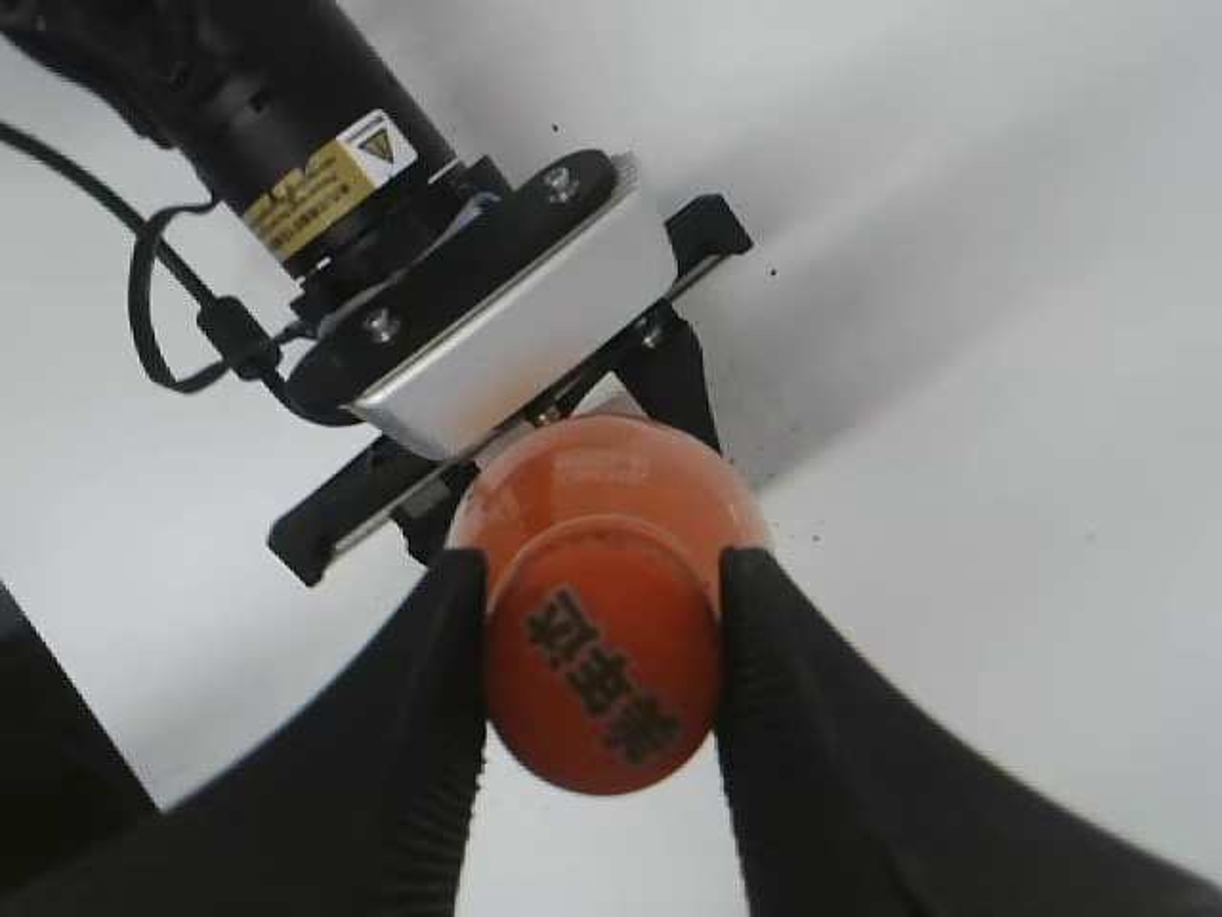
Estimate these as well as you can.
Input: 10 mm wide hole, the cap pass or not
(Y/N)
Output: N
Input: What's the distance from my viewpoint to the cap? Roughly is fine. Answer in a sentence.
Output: The depth of the cap is 104 mm.
